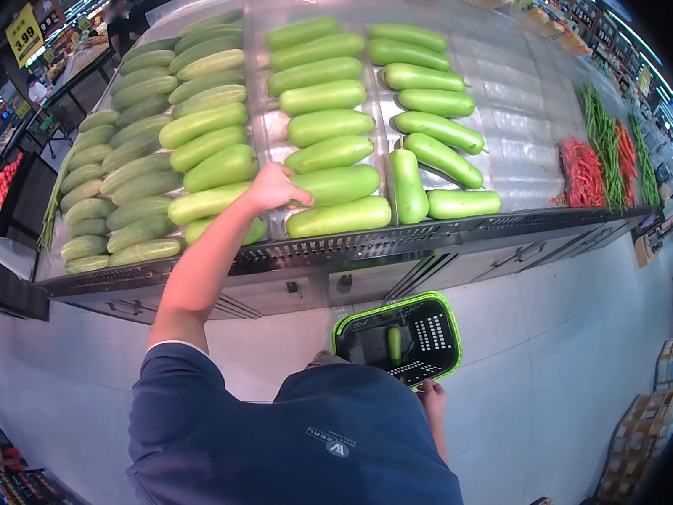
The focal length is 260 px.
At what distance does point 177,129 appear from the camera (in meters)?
0.469

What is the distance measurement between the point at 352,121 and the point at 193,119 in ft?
1.194

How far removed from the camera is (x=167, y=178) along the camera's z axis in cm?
51.5

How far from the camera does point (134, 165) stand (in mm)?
495

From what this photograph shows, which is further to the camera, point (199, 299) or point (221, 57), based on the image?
point (221, 57)

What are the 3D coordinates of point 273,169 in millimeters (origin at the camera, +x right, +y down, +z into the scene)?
(-102, -139, 404)

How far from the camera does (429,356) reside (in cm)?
123.3

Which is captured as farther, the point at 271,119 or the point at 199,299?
the point at 271,119

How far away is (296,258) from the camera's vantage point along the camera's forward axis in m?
0.634

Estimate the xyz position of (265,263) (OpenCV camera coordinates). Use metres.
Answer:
(-0.177, 0.026, 0.631)

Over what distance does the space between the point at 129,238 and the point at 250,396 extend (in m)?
1.137

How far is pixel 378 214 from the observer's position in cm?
53.4

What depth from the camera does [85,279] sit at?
519 mm

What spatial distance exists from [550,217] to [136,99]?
1.343m

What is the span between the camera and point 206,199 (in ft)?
1.618

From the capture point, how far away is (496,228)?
2.206 feet

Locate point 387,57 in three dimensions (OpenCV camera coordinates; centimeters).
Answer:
(13.6, -48.4, 49.6)

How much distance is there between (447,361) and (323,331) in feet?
2.230

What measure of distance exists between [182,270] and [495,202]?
68.9cm

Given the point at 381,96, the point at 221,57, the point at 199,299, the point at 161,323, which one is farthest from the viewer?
the point at 381,96

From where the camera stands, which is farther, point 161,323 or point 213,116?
point 213,116

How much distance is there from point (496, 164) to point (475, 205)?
213 millimetres

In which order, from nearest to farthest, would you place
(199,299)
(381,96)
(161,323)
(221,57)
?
(161,323), (199,299), (221,57), (381,96)
